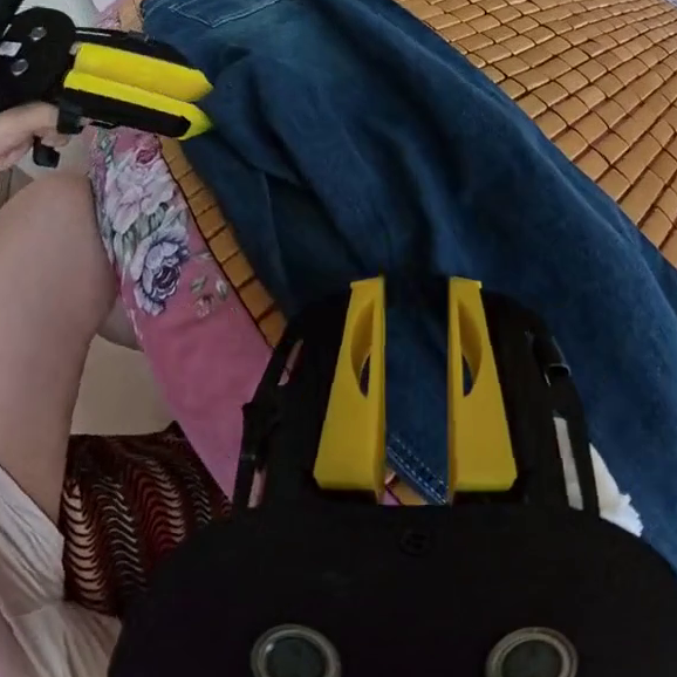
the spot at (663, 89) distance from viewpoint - 17 cm
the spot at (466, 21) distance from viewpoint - 24 cm
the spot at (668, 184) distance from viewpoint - 17 cm
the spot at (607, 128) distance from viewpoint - 19 cm
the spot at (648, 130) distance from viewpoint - 18 cm
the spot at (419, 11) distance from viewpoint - 25 cm
